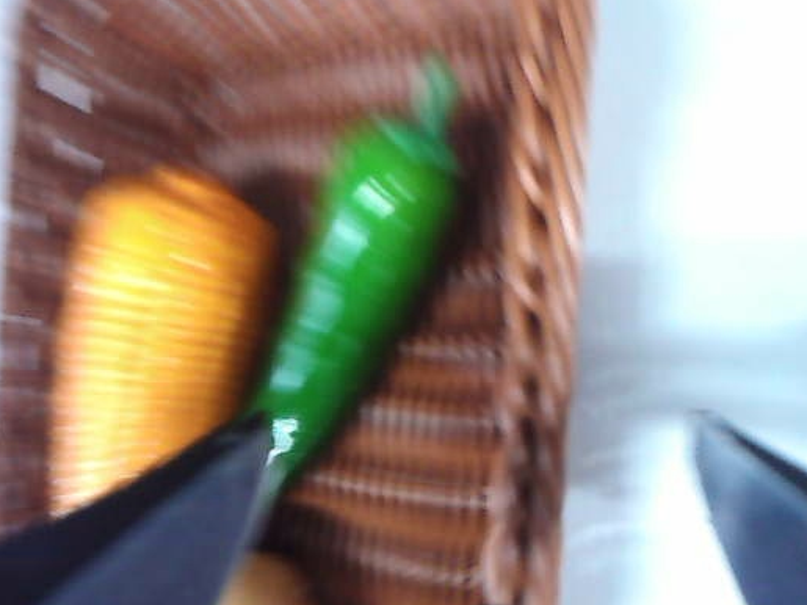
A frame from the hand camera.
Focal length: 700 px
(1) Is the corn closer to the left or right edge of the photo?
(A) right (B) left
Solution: B
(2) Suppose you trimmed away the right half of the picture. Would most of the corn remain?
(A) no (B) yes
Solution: B
